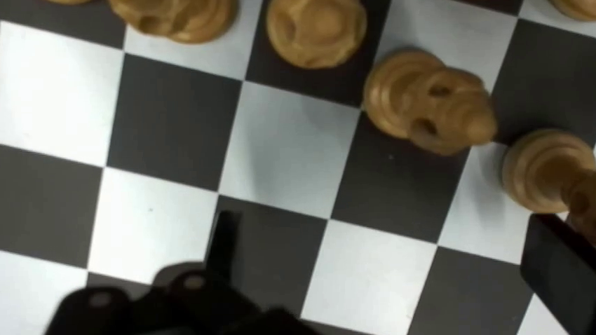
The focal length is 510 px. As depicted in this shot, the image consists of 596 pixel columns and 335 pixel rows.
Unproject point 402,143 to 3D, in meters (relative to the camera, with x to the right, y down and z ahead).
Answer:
(0.035, -0.008, 0.172)

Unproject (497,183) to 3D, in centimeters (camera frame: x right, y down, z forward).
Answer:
(6.8, 0.6, 17.6)

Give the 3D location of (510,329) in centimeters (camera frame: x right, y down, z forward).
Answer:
(7.8, 6.0, 18.9)

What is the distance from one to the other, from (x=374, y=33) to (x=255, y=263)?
0.291ft

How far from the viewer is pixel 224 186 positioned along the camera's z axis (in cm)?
17.6

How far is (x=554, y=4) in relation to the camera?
0.16 meters

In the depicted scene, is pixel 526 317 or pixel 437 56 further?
pixel 526 317

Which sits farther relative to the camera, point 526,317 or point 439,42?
point 526,317

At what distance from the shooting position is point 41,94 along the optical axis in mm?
168

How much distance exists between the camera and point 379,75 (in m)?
0.16

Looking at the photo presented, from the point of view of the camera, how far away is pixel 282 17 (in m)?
0.12

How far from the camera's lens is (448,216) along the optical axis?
179 mm

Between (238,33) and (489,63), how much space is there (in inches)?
3.18

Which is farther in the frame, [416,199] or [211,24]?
[416,199]

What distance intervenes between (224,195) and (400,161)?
0.06 m

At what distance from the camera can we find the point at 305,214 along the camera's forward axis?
0.18 m

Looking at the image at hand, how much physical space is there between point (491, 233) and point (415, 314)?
1.58 inches

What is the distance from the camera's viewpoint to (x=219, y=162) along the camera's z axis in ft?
0.57

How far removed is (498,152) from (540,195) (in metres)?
0.02

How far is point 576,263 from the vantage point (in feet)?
0.43

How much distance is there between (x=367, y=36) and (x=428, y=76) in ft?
0.15
